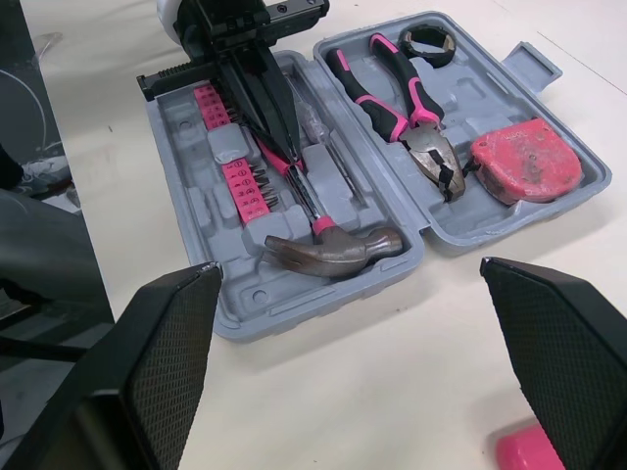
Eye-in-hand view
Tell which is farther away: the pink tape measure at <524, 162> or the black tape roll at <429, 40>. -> The black tape roll
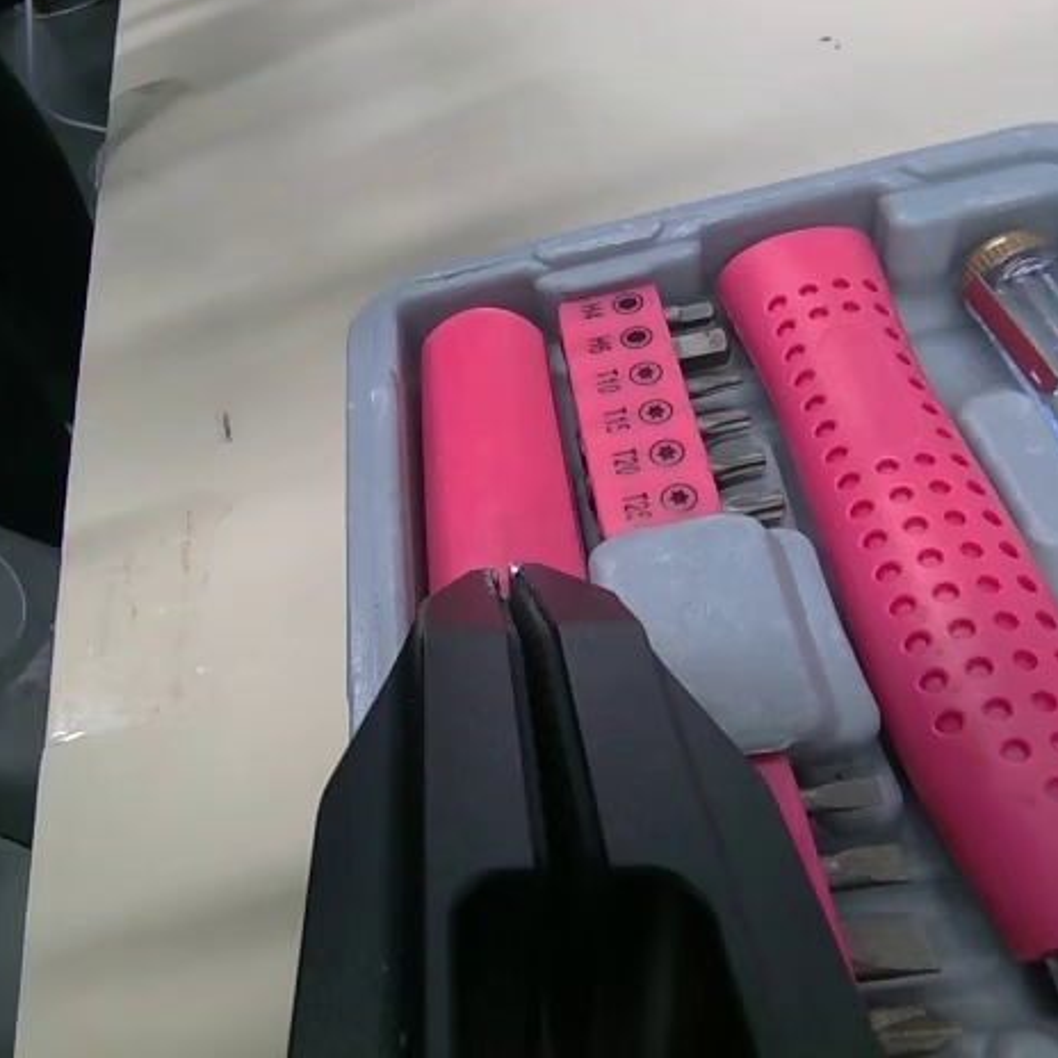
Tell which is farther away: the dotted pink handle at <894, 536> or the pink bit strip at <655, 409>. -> The pink bit strip
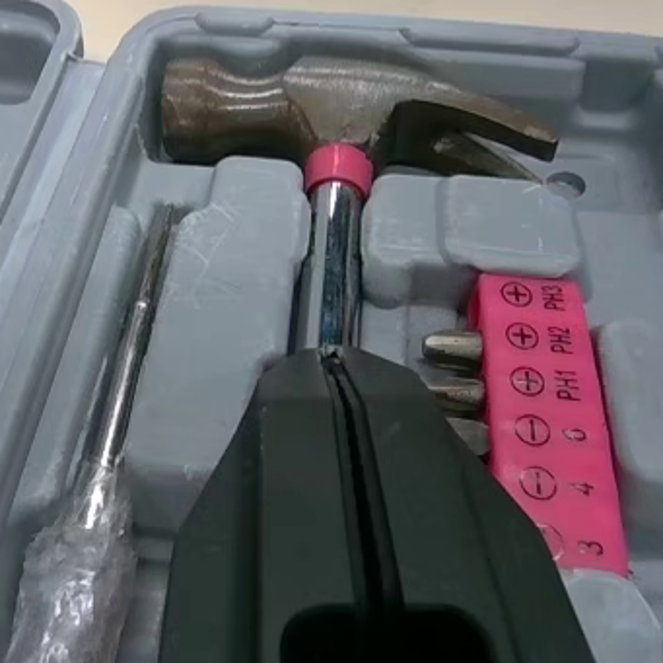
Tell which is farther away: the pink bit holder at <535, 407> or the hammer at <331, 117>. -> The hammer
